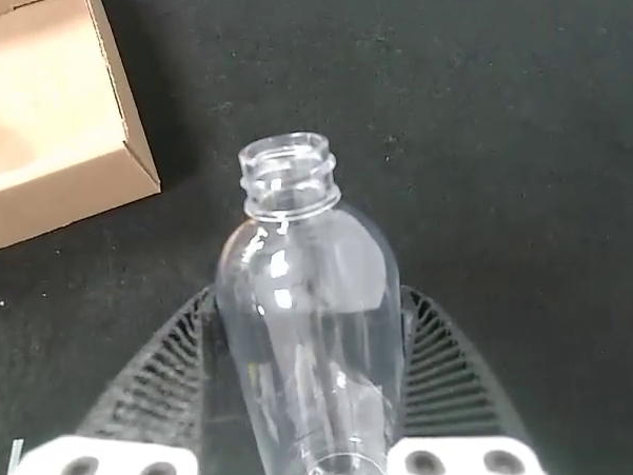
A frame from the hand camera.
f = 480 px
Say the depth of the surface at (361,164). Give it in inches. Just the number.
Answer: 9.9
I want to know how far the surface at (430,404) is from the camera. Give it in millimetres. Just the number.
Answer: 89
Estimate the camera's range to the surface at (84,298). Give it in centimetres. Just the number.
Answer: 24.0
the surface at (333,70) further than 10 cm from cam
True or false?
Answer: True
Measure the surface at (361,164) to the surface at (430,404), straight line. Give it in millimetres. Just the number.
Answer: 178
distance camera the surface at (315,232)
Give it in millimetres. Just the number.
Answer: 115
